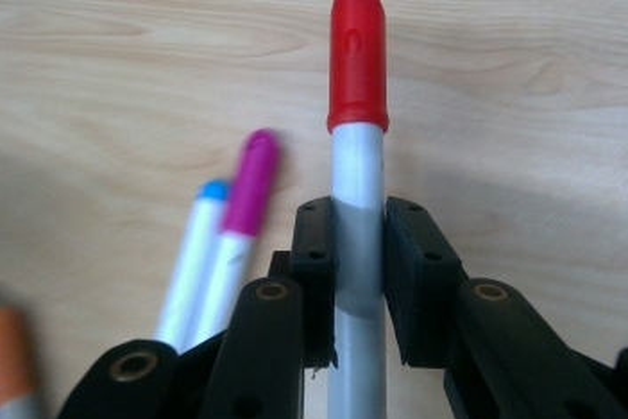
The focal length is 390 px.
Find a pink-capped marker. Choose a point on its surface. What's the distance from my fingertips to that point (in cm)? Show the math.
Where the fingertips would meet: at (350, 237), depth ≈ 11.2 cm
Pink-capped marker: at (260, 154), depth ≈ 16.4 cm
Forward = object depth - fingertip depth = 16.4 - 11.2 = 5.2 cm
Right of the fingertips ≈ -3.4 cm
Down from the fingertips ≈ -3.1 cm
Distance = √(forward² + right² + down²) = √(5.2² + (-3.4)² + (-3.1)²) = 6.9 cm
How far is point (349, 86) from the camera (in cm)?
10.6
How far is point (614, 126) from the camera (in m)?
0.140
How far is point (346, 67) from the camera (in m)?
0.109
